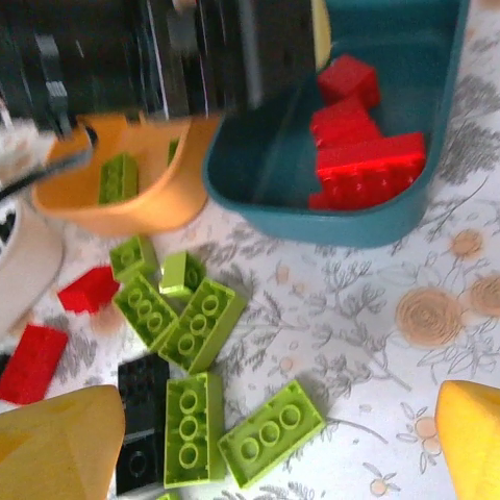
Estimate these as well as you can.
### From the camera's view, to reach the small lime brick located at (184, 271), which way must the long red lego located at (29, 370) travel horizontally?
right

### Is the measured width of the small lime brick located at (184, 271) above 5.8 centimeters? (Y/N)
N

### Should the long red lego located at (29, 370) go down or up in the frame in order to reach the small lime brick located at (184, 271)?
up

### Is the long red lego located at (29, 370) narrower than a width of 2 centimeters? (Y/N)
N

